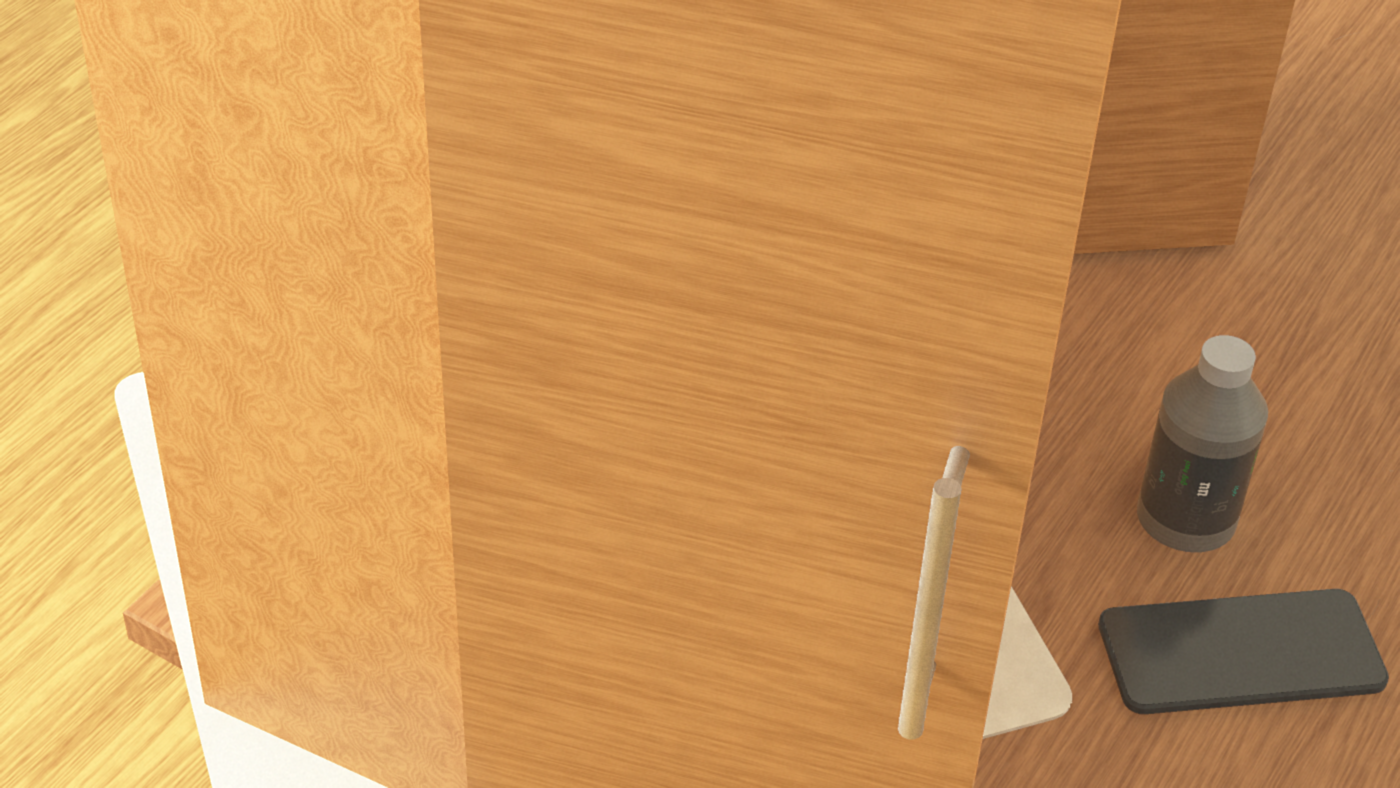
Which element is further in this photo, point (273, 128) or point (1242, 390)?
point (1242, 390)

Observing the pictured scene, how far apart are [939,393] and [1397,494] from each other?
0.622 m

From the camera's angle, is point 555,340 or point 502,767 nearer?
point 555,340

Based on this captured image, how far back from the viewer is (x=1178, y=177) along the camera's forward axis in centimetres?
156.0

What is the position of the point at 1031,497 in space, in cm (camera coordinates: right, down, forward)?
(20.2, 6.3, 144.2)

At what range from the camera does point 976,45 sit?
816mm

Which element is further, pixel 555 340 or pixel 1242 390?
pixel 1242 390

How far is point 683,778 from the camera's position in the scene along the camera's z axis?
1.154m

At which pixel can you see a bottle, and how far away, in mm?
(1204, 450), 1355 mm

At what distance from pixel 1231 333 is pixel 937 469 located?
648 mm

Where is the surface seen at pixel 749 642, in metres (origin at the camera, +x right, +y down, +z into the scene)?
(0.022, 0.112, 1.069)

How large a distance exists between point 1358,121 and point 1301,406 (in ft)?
1.024

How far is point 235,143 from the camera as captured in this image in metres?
0.989

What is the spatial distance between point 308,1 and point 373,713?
447 millimetres

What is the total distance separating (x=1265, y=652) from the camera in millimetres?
1350

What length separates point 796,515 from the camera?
1003 millimetres

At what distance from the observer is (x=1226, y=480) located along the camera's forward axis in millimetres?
1372

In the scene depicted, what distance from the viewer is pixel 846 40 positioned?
2.724ft
